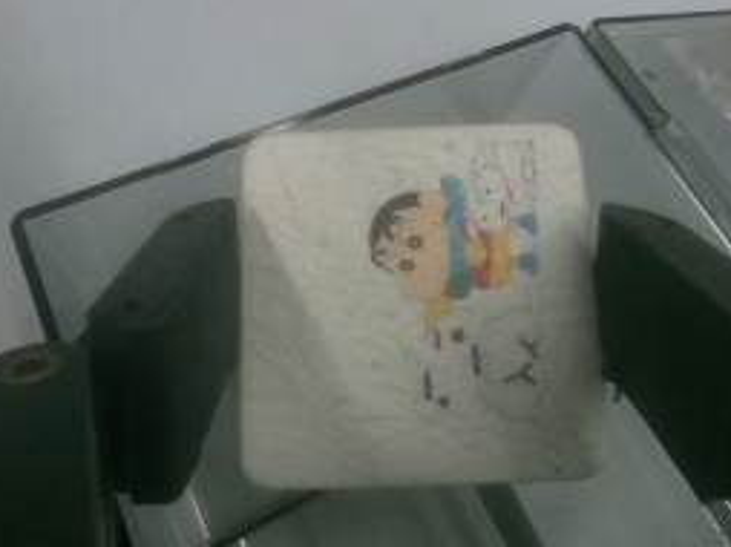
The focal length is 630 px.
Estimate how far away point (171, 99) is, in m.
0.172
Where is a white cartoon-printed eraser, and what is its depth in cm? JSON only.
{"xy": [421, 352], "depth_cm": 8.8}
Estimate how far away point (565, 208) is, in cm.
9.1
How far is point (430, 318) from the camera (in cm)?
8.8
